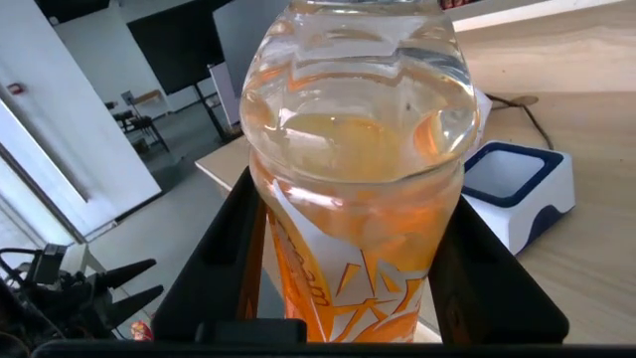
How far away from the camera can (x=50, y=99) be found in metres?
2.785

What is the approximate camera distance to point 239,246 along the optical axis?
0.086 m

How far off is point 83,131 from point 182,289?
141.40 inches

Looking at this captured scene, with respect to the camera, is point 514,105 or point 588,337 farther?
point 514,105

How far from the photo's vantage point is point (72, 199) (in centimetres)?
298.4

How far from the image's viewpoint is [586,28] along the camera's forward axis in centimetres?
50.9

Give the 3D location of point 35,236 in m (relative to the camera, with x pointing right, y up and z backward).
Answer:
(-2.424, -0.485, -2.827)

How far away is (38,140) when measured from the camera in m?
2.781

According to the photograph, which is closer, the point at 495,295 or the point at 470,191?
the point at 495,295

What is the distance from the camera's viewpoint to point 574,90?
0.562m

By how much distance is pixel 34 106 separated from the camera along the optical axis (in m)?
2.727

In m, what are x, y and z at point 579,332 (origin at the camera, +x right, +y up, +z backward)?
(0.210, -0.121, -0.258)

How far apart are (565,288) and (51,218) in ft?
11.933

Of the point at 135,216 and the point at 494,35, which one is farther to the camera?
the point at 135,216

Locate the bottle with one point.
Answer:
(358,200)

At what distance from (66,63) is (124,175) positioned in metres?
1.086

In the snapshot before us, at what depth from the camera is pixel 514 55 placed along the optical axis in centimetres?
61.7

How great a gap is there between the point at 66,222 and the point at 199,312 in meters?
3.650
